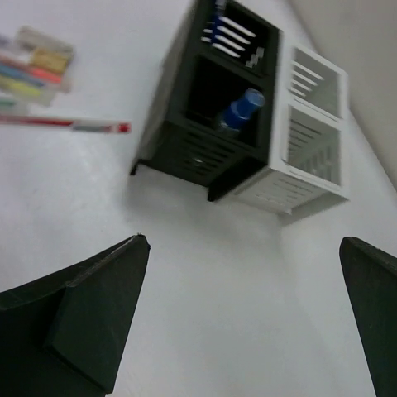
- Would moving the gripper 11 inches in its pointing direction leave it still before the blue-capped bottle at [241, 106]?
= No
